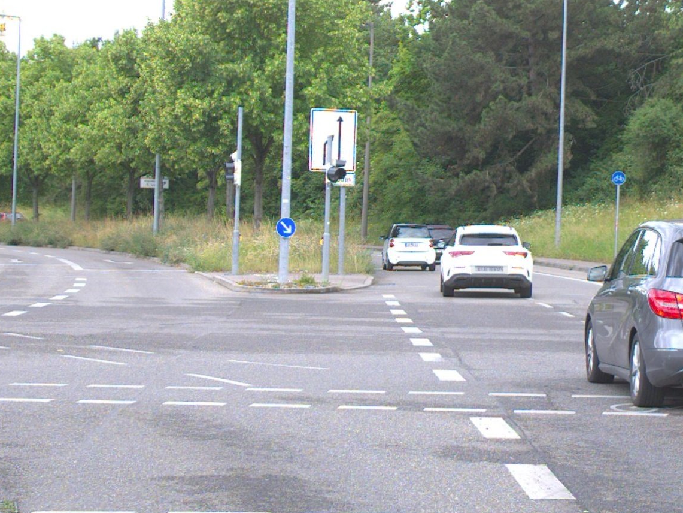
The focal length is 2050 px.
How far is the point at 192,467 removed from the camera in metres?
12.2

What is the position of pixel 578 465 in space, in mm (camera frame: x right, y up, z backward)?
(1466, -1281, -12653)

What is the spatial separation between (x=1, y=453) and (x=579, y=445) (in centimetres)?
382

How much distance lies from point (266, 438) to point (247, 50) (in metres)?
49.7

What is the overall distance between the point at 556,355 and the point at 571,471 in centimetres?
1167

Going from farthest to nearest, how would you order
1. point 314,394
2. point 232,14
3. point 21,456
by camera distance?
point 232,14 → point 314,394 → point 21,456

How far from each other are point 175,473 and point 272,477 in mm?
592

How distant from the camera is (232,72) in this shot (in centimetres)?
6181

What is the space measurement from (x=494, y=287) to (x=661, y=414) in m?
24.5

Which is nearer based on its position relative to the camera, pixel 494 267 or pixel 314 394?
pixel 314 394

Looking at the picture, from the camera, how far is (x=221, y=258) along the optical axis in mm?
54375

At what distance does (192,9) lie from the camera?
72054 mm

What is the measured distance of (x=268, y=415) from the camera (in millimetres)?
15654

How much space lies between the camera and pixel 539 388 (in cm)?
1869

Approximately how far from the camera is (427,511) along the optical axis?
10.7 m

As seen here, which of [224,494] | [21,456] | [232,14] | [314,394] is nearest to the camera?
[224,494]

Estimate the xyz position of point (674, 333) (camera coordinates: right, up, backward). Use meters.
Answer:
(2.56, -0.58, -15.70)

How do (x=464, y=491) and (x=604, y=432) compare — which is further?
(x=604, y=432)

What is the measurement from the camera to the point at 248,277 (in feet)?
153

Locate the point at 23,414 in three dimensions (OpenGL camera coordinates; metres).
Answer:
(-2.36, -1.16, -15.26)

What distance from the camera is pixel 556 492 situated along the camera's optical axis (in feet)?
37.2

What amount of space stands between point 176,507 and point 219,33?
52.6 meters

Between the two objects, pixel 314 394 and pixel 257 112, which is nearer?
pixel 314 394
